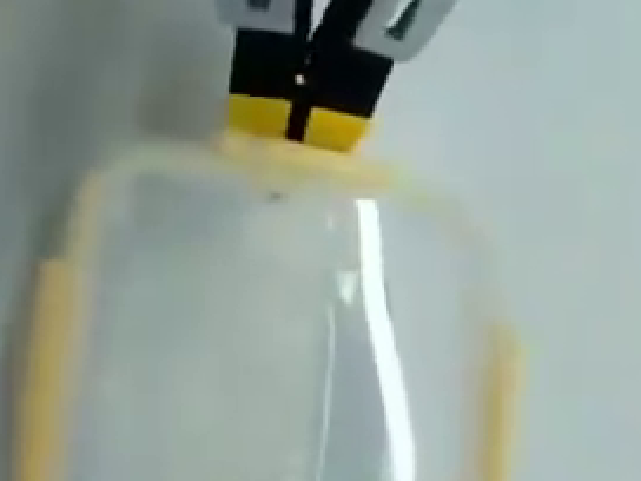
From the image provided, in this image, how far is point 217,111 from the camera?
0.24 metres

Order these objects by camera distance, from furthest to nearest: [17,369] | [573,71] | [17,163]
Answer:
[573,71], [17,163], [17,369]

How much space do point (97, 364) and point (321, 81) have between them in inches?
5.51

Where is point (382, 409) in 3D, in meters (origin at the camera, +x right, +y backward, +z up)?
(0.029, -0.215, -0.076)

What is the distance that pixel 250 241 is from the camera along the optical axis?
0.22 m

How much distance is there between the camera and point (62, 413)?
0.17 m

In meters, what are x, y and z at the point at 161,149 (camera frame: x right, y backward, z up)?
(-0.073, -0.221, 0.043)

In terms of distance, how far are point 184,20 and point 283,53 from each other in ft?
0.46

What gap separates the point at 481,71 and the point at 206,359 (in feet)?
0.81

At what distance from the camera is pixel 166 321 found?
0.20 m

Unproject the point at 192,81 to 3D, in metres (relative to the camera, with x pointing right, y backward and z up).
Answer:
(-0.063, -0.237, 0.082)

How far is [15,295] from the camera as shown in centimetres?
18.1

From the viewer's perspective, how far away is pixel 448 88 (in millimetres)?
288

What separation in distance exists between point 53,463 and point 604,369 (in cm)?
30.3

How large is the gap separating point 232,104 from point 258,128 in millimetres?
12

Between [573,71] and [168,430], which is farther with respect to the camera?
[573,71]

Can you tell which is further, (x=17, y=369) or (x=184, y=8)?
(x=184, y=8)

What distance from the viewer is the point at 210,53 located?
0.25 metres

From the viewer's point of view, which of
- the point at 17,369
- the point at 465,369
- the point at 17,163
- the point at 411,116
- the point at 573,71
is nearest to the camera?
the point at 17,369

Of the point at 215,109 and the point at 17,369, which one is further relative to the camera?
the point at 215,109

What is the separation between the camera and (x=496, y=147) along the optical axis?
0.933ft

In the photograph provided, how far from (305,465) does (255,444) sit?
0.078ft

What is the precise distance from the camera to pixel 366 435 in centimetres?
20.9
